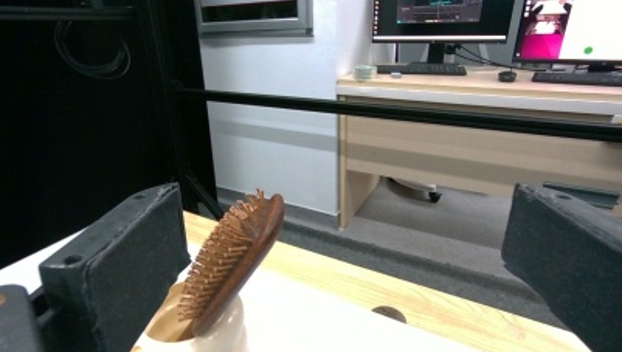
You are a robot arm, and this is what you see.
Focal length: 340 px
> Estimate, in the real 3D scene, the distance from the spot at column 559, row 165 to the spot at column 340, row 45.
A. 0.4 m
B. 2.0 m
C. 0.9 m
C.
> Please report the distance between the lens and the spot at column 362, row 324.
A. 0.2 m
B. 0.4 m
C. 0.6 m
D. 0.3 m
B.
> In this photo, does the spot at column 340, row 45 lie less than 0.6 m from the point the shot was taken from?
A. Yes
B. No
B.
> Next, the distance between the spot at column 158, row 236 and the spot at column 86, row 160.
A. 0.8 m
B. 1.6 m
C. 6.5 m
D. 3.2 m
B.
